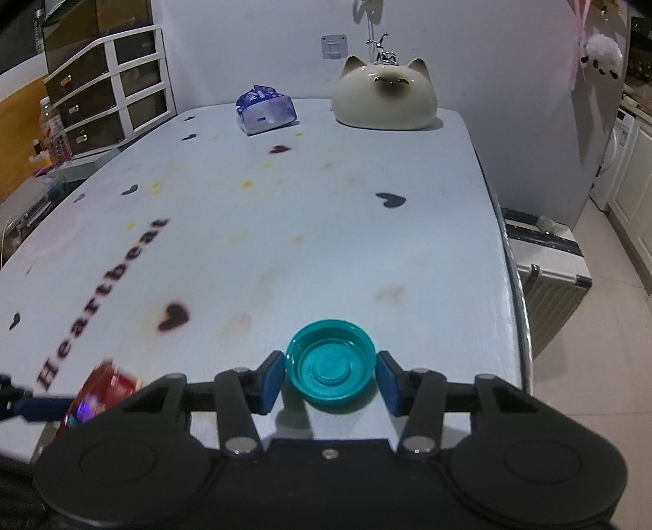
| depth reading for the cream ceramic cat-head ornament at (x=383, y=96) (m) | 0.39 |
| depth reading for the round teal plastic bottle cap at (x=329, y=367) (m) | 0.15 |
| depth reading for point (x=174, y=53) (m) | 0.55 |
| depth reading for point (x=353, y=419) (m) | 0.15 |
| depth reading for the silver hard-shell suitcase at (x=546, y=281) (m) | 0.51 |
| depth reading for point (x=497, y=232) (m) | 0.25 |
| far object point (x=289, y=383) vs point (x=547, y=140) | point (x=547, y=140) |
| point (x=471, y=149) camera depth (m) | 0.39 |
